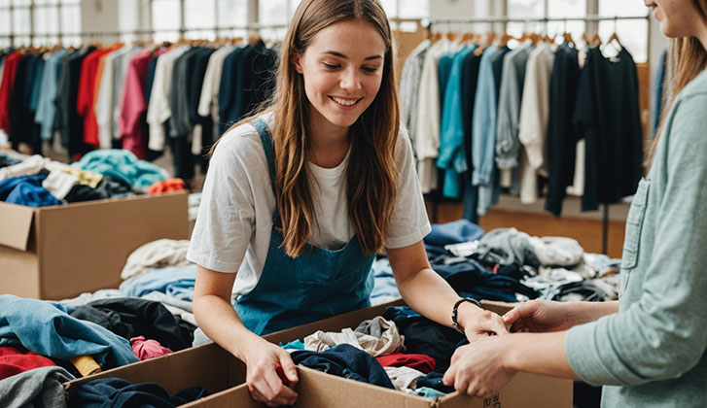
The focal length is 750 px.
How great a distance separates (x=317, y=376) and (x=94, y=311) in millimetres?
764

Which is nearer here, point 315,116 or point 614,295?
point 315,116

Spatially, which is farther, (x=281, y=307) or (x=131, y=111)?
(x=131, y=111)

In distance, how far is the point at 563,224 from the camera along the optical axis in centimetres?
495

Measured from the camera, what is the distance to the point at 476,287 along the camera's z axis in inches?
87.0

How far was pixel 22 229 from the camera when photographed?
2809mm

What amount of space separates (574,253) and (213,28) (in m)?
3.99

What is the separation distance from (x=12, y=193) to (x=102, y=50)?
3972mm

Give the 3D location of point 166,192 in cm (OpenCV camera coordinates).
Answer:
(-82, -5, 331)

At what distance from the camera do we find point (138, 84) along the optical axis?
6.00 metres

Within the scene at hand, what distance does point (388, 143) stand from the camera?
5.74ft

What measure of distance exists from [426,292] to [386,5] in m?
4.98

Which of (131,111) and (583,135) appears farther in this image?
(131,111)

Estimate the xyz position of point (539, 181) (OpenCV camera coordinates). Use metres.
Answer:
(1.13, -0.14, 4.58)

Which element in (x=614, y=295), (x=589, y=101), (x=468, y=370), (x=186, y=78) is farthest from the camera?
(x=186, y=78)

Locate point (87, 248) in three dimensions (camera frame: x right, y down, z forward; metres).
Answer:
(-1.06, 0.18, 2.99)

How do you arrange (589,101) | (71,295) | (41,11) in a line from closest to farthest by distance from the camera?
(71,295) → (589,101) → (41,11)

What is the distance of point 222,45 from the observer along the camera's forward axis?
19.0ft

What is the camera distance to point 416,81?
470 cm

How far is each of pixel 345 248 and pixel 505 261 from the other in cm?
103

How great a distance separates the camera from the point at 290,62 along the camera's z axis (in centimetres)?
165

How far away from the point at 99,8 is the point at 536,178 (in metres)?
5.26

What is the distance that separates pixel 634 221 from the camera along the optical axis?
108 centimetres
